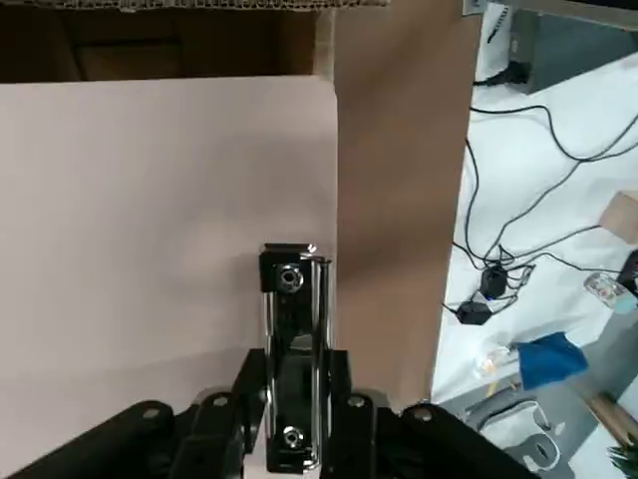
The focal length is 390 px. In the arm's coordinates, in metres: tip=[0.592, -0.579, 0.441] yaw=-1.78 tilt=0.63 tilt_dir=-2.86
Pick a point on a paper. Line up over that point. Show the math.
Paper: at (149, 200)
Spot straight below the gripper: (300, 370)
Error right in the image ≈ -0.041 m
Error up in the image ≈ 0.060 m
Image right, in the arm's axes = (cos(yaw), sin(yaw)) = (cos(-1.78), sin(-1.78)) = (-0.208, -0.978)
Image up, in the arm's axes = (-sin(yaw), cos(yaw)) = (0.978, -0.208)
Move = error right * image right + error up * image up = -0.041 * (-0.208, -0.978) + 0.060 * (0.978, -0.208) = (0.067, 0.028) m
Goal = tip + move = (0.592, -0.579) + (0.067, 0.028) = (0.659, -0.551) m
Distance to move = sqrt(0.067^2 + 0.028^2) = 0.073 m
Already lined up (within 0.02 m)? 0.073 >= 0.02, so no
